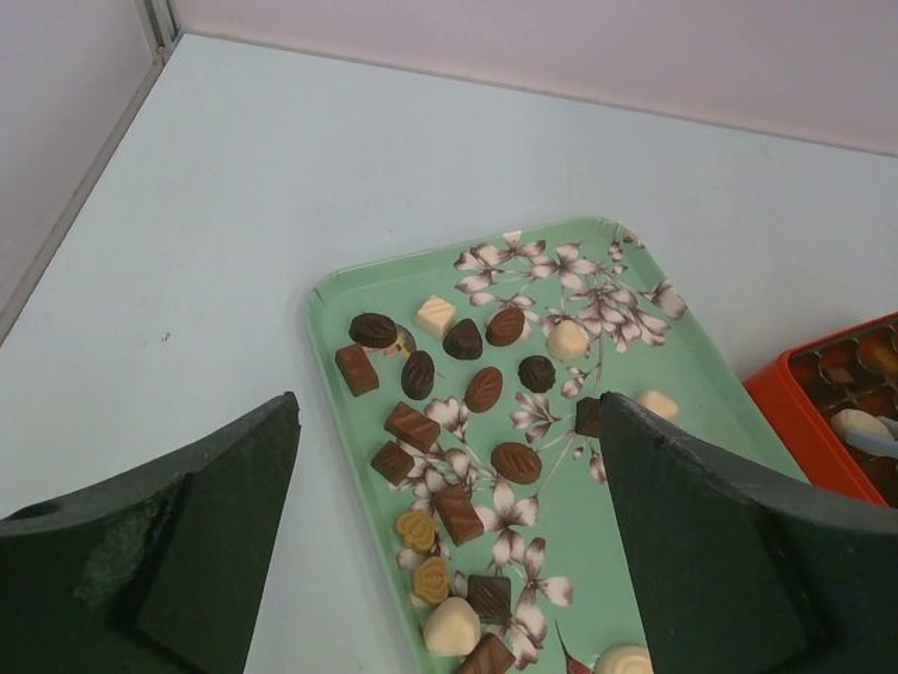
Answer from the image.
[request] Which side should I shove the tray at column 584, row 270 from, left or right, so it slides out of the frame across the more distant side edge?
1) right
2) left
[reply] 1
[request] Which way should the camera pan to bring the tray at column 584, row 270 to the middle of the frame: right or left?
1) left
2) right
[reply] 2
